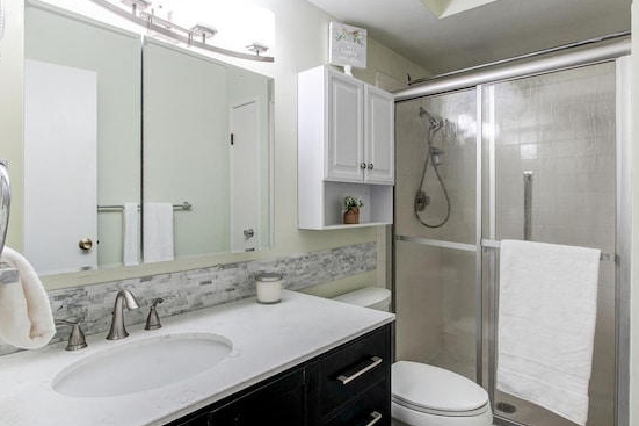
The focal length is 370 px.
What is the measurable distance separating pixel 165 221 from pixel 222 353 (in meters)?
0.49

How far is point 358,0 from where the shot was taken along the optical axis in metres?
1.88

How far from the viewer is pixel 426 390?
61.8 inches

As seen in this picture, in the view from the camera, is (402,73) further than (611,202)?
Yes

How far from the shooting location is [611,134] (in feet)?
5.24

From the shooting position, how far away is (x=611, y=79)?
158cm

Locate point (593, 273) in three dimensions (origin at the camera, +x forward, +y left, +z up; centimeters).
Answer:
(158, -121, -27)

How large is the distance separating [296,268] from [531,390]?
1.30 m

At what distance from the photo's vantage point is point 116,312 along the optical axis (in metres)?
1.14

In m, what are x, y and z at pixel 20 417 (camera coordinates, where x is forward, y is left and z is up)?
(0.74, 0.58, -0.39)

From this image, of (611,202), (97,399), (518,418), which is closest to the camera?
(97,399)

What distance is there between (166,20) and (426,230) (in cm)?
176

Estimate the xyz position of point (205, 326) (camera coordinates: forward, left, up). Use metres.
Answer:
(1.26, 0.38, -0.38)

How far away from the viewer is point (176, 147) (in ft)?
4.44

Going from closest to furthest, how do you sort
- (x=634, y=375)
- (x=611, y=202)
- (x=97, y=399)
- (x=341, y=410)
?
(x=97, y=399) → (x=341, y=410) → (x=634, y=375) → (x=611, y=202)

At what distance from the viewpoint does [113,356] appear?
108cm

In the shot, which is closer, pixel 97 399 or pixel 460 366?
pixel 97 399

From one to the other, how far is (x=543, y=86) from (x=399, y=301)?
4.89 ft

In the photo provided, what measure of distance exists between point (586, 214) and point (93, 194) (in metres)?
2.01

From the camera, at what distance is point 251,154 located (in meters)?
1.59

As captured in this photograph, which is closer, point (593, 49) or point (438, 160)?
point (593, 49)

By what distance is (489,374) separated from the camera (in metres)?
1.97

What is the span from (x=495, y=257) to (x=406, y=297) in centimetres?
72
